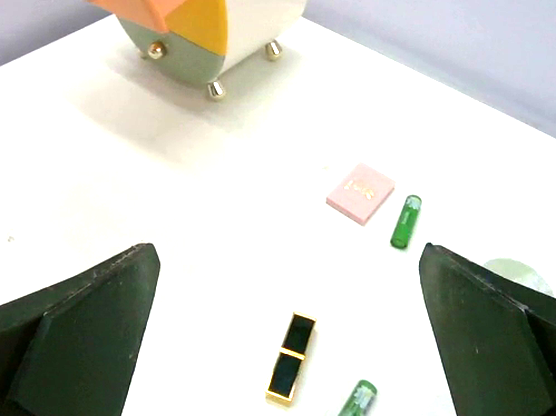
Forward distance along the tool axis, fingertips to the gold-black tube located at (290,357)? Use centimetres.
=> 6
